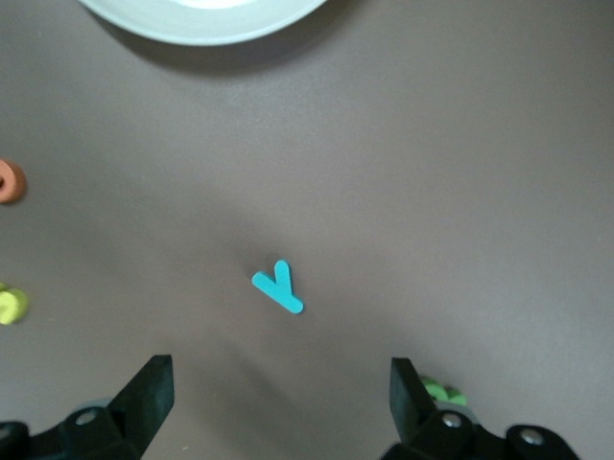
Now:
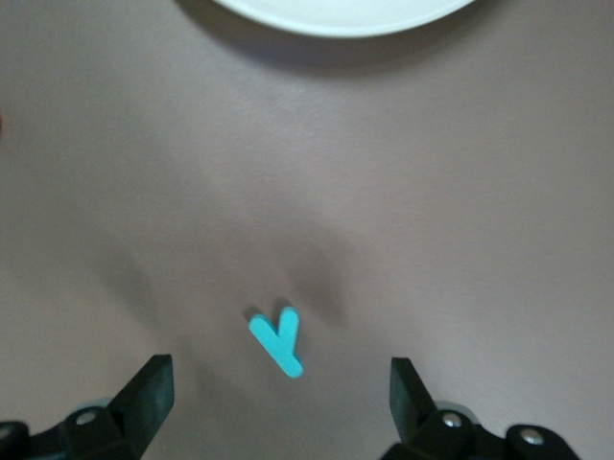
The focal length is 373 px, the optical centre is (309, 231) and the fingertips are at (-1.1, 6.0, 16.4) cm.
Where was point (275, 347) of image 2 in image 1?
[276, 292]
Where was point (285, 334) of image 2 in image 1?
[282, 281]
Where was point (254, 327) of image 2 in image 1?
[256, 282]
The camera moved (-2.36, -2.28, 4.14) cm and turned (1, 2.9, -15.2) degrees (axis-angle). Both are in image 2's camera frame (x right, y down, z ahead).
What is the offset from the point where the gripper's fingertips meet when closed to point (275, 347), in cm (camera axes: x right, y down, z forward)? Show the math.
Match in image 1: (276, 292)
Lens distortion: small
Corrected for the turn = (276, 292) rotated by (-1, -2.9, 15.2) degrees = (241, 286)
Shift in y = 286 - 347 = -61 px
Pixels from centre = 286 - 231 = 55 px
Depth = (focal length × move down - pixels from centre × move ahead) / shift = (373 × (-2.28) - 55 × 4.14) / (-61) = (-850.44 - 227.7) / (-61) = -1078.14 / (-61) = 17.7 cm
Right of the camera = (x - centre x) × depth / focal length = (275 - 309) × 17.7 / 373 = -1.6 cm
Down from the camera = (y - centre y) × depth / focal length = (347 - 231) × 17.7 / 373 = 5.5 cm
From the fingertips = (right, down, depth) - fingertips = (-1.6, 5.5, 17.7) - (-1.1, 6.0, 16.4) = (-0.5, -0.5, 1.3) cm
Between the fingers? maybe
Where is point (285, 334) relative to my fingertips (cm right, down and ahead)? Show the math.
Match in image 1: (282, 281)
Lens distortion: small
Corrected for the turn = (282, 281) rotated by (-1, -2.9, 15.2) degrees = (250, 276)
Shift in y = 276 - 334 = -58 px
Pixels from centre = 276 - 231 = 45 px
Depth = (focal length × move down - pixels from centre × move ahead) / shift = (373 × (-2.28) - 45 × 4.14) / (-58) = (-850.44 - 186.3) / (-58) = -1036.74 / (-58) = 17.9 cm
Right of the camera = (x - centre x) × depth / focal length = (285 - 309) × 17.9 / 373 = -1.2 cm
Down from the camera = (y - centre y) × depth / focal length = (334 - 231) × 17.9 / 373 = 4.9 cm
From the fingertips = (right, down, depth) - fingertips = (-1.2, 4.9, 17.9) - (-1.1, 6.0, 16.4) = (-0.1, -1.1, 1.5) cm
Between the fingers? no
